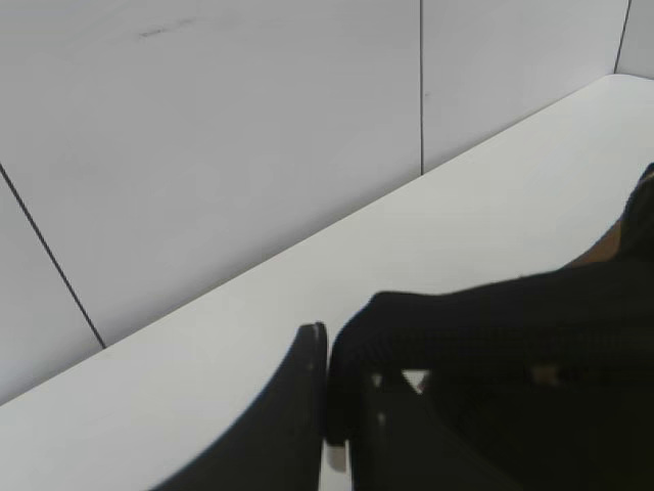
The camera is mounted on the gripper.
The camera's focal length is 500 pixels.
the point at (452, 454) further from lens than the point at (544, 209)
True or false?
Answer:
False.
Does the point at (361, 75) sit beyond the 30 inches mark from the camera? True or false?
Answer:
False.
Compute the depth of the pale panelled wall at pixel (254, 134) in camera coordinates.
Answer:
16.5 inches.
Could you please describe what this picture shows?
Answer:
A blurry dark shape, probably part of a gripper, reaches in from the lower right over a plain white surface, with a pale grey panelled wall behind it.
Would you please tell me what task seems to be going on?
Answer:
No clear task can be made out, as only a dark, blurry shape is seen near an otherwise bare surface.
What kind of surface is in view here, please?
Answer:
A plain white, flat surface
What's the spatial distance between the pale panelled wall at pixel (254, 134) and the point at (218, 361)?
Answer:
7.2 inches.
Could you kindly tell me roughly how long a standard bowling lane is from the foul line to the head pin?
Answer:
It is about 18.3 metres, or 60 feet, long.
